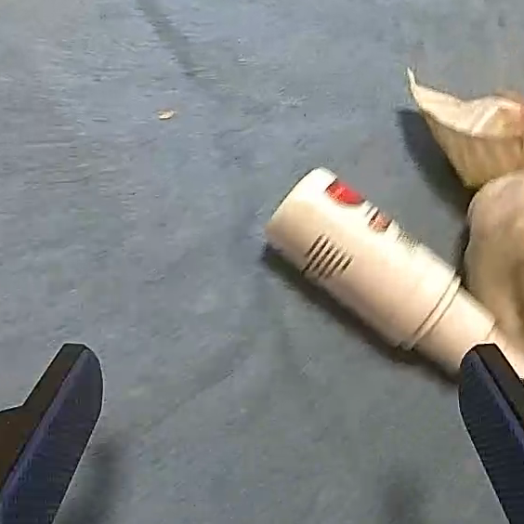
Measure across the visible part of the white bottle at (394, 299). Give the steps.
Actual size ~ 3.1 cm
Opposite edges: (372, 329), (432, 251)
Size in the image = sqrt((432 - 372)**2 + (329 - 251)**2) = 98 px
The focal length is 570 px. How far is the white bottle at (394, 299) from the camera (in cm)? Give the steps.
Depth = focal length * actual size / size in the image = 570 * 3.1 / 98 = 18.0 cm
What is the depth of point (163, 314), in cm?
16.9
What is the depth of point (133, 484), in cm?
13.6
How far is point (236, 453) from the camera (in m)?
0.149
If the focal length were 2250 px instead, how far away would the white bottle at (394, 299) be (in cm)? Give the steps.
Depth = focal length * actual size / size in the image = 2250 * 3.1 / 98 = 71.2 cm
